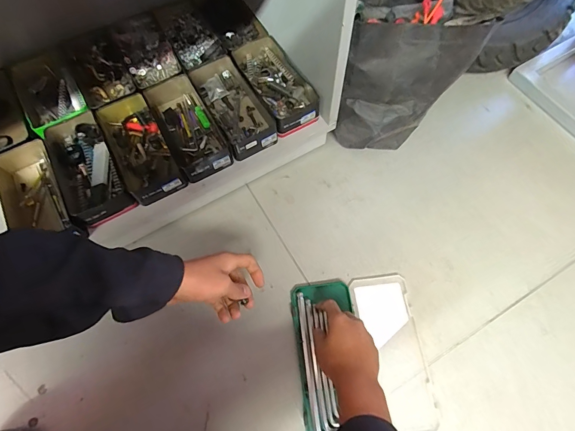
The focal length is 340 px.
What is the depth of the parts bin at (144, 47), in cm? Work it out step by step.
Opposite edges: (130, 18), (161, 81)
Physical span ≈ 13.5 cm
Apparent span = √((161 − 130)² + (81 − 18)²) = 70 px
Depth = focal length × physical span / apparent span = 340 × 13.5 / 70 = 65.6 cm
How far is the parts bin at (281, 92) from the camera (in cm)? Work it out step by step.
Opposite edges: (253, 40), (305, 124)
Physical span ≈ 18.1 cm
Apparent span = √((305 − 253)² + (124 − 40)²) = 99 px
Depth = focal length × physical span / apparent span = 340 × 18.1 / 99 = 62.2 cm
